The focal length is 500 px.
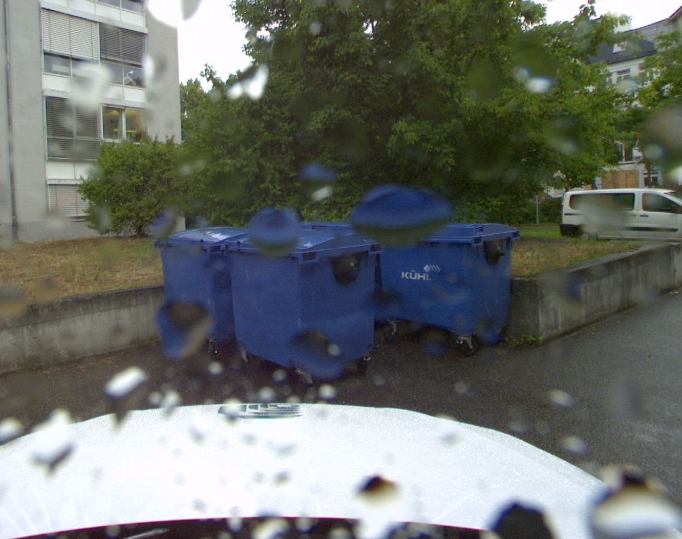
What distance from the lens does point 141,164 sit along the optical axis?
43.8 ft

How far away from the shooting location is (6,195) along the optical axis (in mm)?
14589

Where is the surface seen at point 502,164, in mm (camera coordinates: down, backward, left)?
(-2111, -10575, -3144)

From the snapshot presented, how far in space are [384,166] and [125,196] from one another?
25.3 ft

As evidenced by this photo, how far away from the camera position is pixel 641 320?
708cm

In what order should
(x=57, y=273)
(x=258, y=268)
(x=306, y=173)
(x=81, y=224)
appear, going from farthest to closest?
(x=81, y=224) → (x=306, y=173) → (x=57, y=273) → (x=258, y=268)

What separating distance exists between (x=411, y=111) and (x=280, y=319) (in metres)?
6.28

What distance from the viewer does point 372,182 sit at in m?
10.8

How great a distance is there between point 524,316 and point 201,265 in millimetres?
3473

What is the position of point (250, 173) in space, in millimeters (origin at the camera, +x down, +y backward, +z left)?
(-1858, -9550, 1821)

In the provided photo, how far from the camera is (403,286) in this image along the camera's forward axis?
5.66m

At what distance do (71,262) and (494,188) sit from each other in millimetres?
8467

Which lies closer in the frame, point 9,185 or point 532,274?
point 532,274

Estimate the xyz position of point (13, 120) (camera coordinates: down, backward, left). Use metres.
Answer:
(-4.85, -14.61, 10.95)

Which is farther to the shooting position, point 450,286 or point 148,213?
point 148,213

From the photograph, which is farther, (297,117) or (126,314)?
(297,117)

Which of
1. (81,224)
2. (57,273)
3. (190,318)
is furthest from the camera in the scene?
(81,224)

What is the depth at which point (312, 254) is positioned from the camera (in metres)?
4.12

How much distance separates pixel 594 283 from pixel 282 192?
18.3 feet

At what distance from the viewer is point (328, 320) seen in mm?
4275

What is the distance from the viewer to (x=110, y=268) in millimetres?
7837

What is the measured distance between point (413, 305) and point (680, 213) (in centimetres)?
1502

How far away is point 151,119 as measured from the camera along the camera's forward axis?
18.9 m
